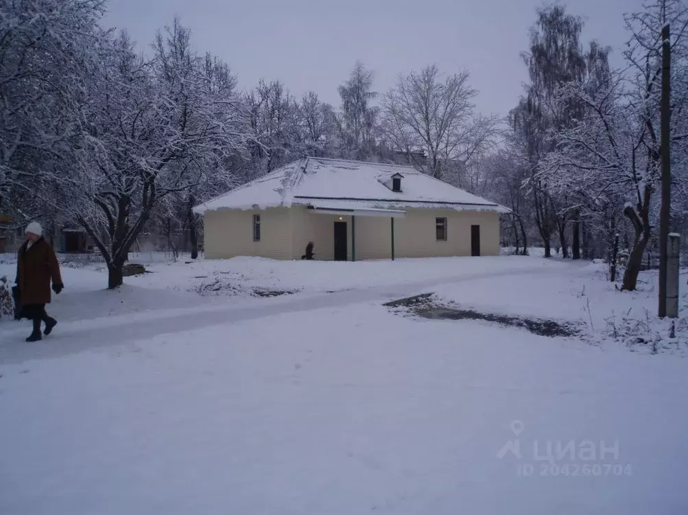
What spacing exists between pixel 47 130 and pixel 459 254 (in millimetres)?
24220

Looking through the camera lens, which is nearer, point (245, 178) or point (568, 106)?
point (568, 106)

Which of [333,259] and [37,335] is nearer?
[37,335]

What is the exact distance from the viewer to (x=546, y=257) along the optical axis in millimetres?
34326

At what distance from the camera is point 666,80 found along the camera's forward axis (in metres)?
8.81

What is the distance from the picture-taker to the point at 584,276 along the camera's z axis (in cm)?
1695

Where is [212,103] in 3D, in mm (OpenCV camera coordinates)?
(-3289, -3850, 11924)

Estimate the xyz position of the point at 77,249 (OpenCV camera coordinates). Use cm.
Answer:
(-2390, -68, 4273)

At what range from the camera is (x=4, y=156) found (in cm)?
879

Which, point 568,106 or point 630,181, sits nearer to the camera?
point 630,181

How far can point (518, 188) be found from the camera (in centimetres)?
3688

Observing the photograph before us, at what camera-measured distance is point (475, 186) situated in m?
46.6

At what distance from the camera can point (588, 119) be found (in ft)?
49.2

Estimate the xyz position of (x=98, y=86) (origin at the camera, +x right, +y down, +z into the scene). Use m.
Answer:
(-5.60, -3.91, 10.88)

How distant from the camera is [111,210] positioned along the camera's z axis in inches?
505

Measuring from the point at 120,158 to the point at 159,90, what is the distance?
6.46 feet

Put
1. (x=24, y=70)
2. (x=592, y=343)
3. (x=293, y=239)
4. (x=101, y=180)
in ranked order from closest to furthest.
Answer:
(x=592, y=343)
(x=24, y=70)
(x=101, y=180)
(x=293, y=239)

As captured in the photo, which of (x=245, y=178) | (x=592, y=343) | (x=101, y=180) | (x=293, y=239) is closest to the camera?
(x=592, y=343)

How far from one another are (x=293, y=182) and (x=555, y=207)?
61.4ft

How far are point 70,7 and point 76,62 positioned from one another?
100cm

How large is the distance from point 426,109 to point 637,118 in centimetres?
2641

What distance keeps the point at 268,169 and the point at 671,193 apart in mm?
26893

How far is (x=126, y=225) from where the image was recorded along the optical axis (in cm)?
1314
